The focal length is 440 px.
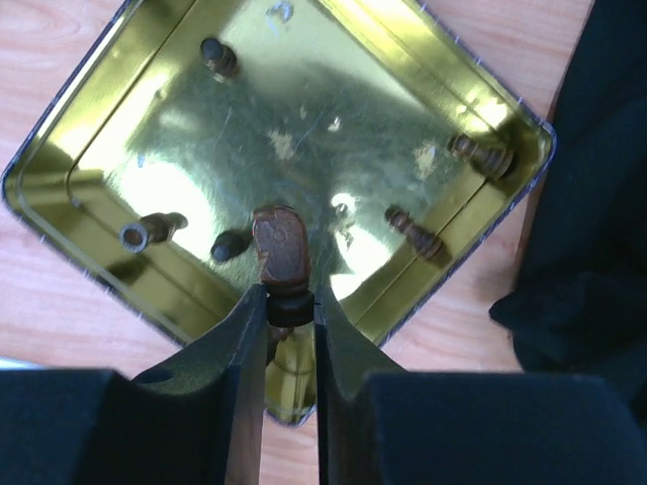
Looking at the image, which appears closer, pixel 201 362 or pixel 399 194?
pixel 201 362

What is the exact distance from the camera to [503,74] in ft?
0.729

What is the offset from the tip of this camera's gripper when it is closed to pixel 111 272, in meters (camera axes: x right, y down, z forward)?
(-0.083, -0.006, 0.040)

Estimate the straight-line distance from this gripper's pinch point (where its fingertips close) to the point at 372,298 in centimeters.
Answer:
9.6

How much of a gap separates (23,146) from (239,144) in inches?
3.71

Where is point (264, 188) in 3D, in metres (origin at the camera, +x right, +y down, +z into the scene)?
(-0.031, -0.028, 0.228)

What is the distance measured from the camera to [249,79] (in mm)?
217

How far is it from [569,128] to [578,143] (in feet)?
0.033

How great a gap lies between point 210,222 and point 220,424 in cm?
18.1

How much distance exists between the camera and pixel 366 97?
220 mm

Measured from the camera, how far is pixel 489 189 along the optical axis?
21.9 centimetres

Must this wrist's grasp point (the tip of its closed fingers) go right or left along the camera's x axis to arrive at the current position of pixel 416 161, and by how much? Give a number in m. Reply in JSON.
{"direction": "right", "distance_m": 0.058}

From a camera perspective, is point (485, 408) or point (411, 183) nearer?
point (485, 408)

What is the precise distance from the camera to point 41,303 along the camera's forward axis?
0.239 m

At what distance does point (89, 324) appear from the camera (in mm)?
242

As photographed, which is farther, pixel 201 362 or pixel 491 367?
pixel 491 367

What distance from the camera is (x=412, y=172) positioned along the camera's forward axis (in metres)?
0.227

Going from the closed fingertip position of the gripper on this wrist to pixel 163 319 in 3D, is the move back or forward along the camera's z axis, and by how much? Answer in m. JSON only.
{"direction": "forward", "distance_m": 0.039}

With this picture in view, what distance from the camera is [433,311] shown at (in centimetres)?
24.4

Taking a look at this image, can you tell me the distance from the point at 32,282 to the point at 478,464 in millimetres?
270

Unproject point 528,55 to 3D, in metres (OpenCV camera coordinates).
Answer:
(0.103, -0.095, 0.220)

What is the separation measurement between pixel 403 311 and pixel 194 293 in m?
0.108

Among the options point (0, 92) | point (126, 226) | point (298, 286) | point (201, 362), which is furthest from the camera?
point (0, 92)

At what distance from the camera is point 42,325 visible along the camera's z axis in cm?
24.2

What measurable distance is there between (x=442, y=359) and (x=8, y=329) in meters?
0.248

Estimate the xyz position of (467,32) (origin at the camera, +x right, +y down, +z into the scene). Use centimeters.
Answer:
(7.2, -10.5, 21.8)

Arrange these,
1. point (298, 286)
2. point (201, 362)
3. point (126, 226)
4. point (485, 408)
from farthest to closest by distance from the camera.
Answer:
point (126, 226)
point (298, 286)
point (201, 362)
point (485, 408)
